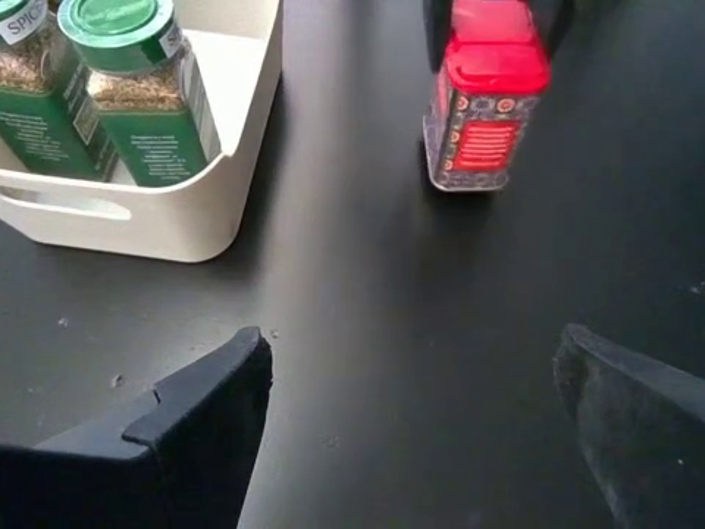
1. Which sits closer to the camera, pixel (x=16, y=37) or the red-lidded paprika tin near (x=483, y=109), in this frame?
Looks like pixel (x=16, y=37).
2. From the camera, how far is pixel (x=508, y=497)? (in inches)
Depth: 9.0 inches.
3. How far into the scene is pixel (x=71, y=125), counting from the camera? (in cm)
The camera is 23.7 centimeters from pixel (x=71, y=125).
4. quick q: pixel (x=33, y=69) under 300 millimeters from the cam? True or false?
true
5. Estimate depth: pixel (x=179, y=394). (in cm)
7.2 centimeters.
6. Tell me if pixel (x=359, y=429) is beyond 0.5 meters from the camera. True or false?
false
